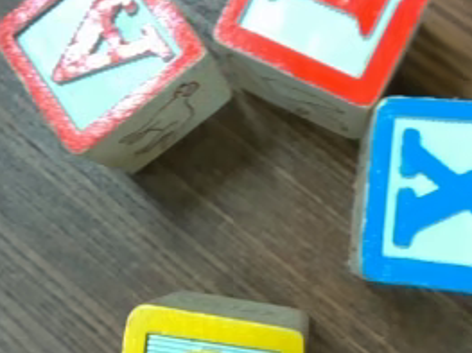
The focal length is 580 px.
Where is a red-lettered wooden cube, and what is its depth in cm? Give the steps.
Pixel: (103, 49)
Edges: (44, 113), (178, 10)
Apparent size = sqrt((178 - 44)^2 + (113 - 10)^2) = 169 px
True size: about 2.9 cm
Depth = focal length * true size / apparent size = 580 * 2.9 / 169 = 10.0 cm
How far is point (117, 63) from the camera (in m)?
0.100
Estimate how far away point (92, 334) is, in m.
0.130
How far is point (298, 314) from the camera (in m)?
0.112
